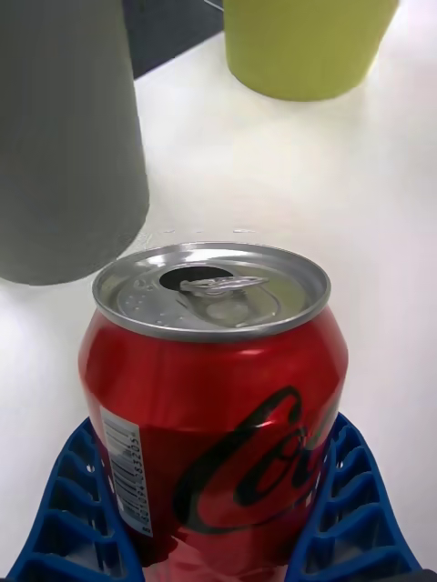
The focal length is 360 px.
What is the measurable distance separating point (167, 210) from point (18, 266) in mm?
125

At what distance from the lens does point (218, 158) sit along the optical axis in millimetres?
334

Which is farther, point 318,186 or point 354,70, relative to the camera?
point 354,70

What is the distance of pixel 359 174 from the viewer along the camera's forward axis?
32.5cm

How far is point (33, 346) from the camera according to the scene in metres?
0.25

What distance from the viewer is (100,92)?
178 mm

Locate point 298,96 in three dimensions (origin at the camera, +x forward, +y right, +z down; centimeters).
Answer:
(36.3, 8.3, -20.0)

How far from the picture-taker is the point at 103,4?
0.521 feet

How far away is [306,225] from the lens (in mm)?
300

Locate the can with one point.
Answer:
[213, 400]

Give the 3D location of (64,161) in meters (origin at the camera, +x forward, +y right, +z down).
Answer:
(0.183, -0.079, -0.068)

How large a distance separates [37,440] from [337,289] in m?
0.23

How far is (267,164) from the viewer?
1.085 ft

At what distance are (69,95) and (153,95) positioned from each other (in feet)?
0.80

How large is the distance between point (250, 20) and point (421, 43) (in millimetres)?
231

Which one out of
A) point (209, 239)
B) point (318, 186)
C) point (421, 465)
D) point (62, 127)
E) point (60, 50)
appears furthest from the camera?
point (318, 186)

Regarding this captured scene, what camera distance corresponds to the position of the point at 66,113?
0.542 feet

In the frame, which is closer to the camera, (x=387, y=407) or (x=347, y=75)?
(x=387, y=407)
